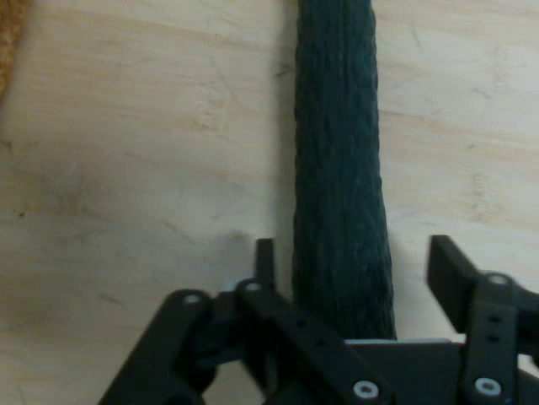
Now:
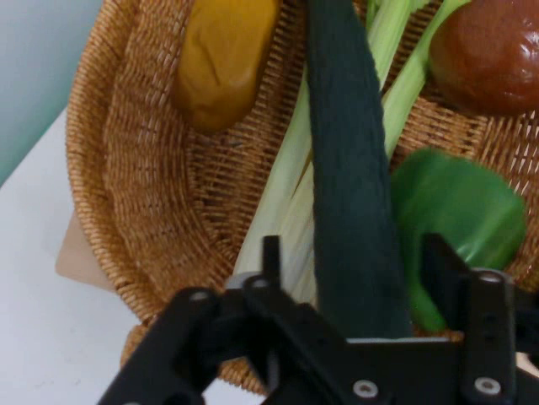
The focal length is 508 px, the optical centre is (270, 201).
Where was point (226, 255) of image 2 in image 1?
out of view
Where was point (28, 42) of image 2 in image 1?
out of view
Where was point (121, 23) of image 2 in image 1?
out of view
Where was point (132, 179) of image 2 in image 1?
out of view
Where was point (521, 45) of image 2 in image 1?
out of view
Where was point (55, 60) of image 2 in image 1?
out of view
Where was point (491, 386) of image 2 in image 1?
on the gripper
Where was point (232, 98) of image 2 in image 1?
out of view
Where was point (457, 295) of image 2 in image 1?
on the gripper
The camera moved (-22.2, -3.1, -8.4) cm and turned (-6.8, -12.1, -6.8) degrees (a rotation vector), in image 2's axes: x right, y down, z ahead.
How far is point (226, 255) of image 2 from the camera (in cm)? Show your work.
Match in image 1: out of view, so can't triangulate
Depth by eye ≈ 32.6 cm
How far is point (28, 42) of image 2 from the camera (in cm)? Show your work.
Match in image 1: out of view, so can't triangulate
Depth by eye ≈ 35.2 cm
